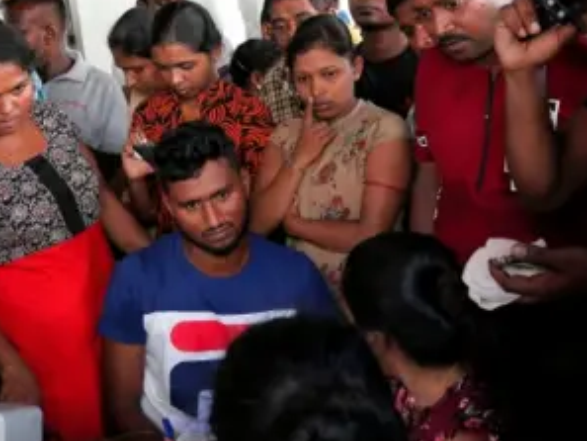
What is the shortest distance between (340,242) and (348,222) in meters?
0.05

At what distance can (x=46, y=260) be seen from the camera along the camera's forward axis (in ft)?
7.93

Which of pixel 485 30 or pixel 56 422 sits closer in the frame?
pixel 485 30

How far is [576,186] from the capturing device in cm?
187

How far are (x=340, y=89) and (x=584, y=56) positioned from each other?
2.23 ft

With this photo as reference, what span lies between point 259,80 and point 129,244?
3.63 ft

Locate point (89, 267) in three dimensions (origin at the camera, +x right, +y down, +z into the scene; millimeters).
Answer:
(-514, 118, 2482)

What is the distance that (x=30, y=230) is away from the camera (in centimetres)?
240

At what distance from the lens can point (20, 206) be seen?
7.85ft

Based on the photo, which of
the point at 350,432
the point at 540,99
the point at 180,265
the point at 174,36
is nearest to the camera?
the point at 350,432

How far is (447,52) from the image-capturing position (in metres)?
2.04

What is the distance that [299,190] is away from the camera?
2.45 meters

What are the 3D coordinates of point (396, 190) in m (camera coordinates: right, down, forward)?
(0.25, -0.07, 2.34)

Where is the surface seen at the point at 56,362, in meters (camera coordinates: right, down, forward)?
(-0.59, 0.35, 2.46)

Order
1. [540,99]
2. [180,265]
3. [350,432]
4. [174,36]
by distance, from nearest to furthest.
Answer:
[350,432], [540,99], [180,265], [174,36]

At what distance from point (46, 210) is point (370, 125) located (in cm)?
83

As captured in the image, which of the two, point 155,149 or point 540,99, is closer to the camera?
point 540,99

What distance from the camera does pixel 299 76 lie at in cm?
246

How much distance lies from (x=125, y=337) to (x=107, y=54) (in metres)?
3.83

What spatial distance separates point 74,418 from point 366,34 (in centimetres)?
154

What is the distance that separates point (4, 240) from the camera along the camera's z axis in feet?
7.86

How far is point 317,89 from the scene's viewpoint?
2439 mm

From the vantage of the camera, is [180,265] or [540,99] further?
[180,265]
